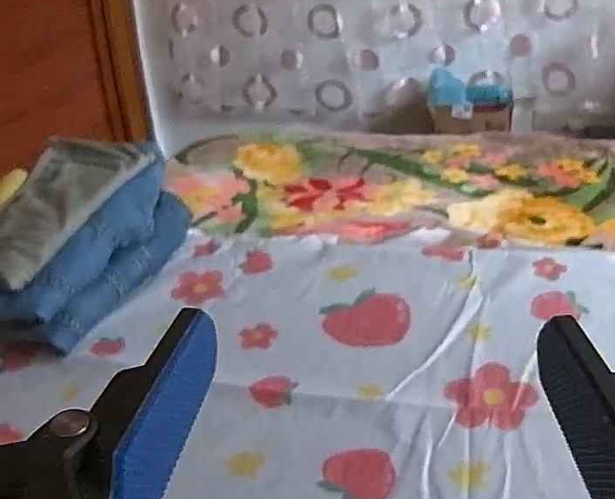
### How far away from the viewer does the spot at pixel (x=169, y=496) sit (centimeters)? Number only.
32.5

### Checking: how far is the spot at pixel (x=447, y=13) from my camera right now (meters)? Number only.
1.882

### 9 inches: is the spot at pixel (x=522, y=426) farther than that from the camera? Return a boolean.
true

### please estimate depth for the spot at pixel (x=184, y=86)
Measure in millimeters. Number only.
2327

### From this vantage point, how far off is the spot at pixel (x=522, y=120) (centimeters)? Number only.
194.4

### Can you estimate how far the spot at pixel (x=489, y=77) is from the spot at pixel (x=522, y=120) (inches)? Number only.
8.5

